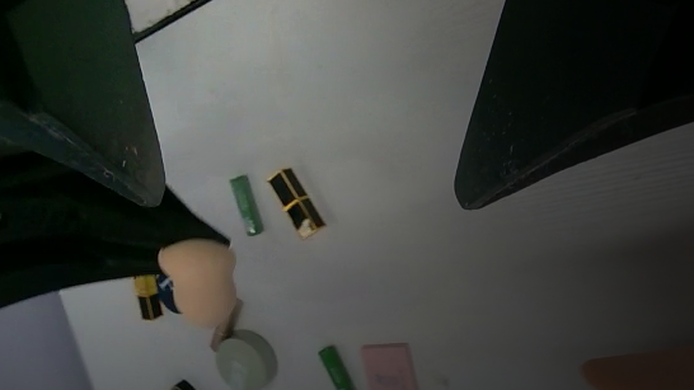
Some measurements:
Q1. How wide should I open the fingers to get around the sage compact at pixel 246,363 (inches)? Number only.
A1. 3.1

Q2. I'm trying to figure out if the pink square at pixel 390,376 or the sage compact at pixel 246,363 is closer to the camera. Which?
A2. pink square

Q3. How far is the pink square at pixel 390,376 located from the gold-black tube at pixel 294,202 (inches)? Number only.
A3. 8.2

